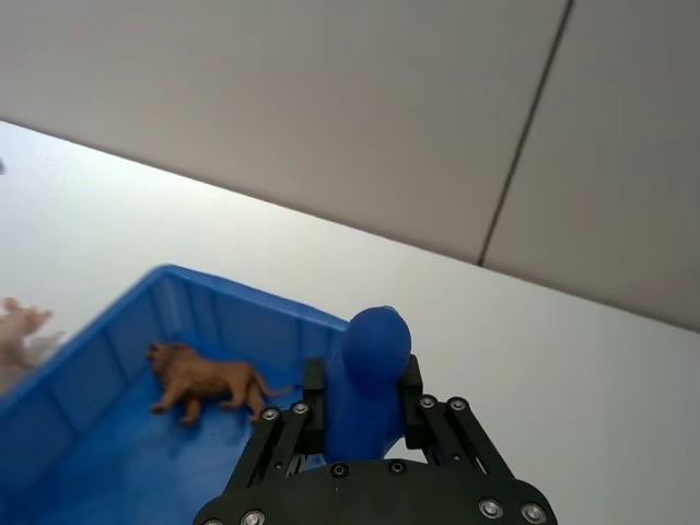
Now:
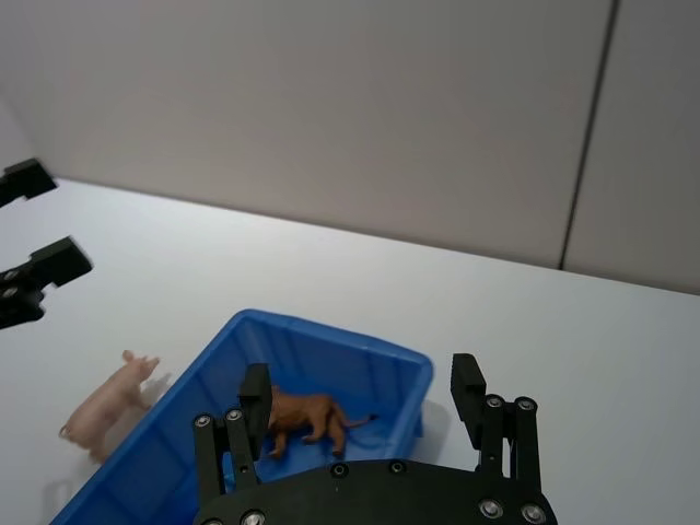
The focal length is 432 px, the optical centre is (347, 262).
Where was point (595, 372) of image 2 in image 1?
[503, 357]
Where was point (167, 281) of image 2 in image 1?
[65, 230]
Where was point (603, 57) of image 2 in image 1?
[546, 67]
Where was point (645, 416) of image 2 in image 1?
[543, 397]
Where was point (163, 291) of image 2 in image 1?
[59, 240]
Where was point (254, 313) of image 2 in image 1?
[177, 269]
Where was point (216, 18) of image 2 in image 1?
out of view
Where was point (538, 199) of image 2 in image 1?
[468, 193]
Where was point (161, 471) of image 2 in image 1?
[47, 436]
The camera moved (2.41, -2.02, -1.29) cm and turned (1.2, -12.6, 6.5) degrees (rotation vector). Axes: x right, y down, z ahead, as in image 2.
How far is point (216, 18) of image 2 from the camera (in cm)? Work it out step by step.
Match in image 1: out of view, so can't triangulate
Depth by eye ≈ 49.4 cm
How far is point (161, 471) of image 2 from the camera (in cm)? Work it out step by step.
Match in image 1: (47, 436)
Lens distortion: small
With the camera's turn undone = (47, 436) rotated by (-1.2, 12.6, -6.5) degrees = (188, 451)
Disparity in x = 188 − 161 = 27 px
Pixels from centre = 188 − 347 = -159 px
Depth = (focal length × move right − pixels from centre × move ahead) ÷ disparity = (432 × 2.41 − (-159) × (-1.29)) ÷ 27 = (1041.12 − 205.11) ÷ 27 = 836.01 ÷ 27 = 31.0 cm
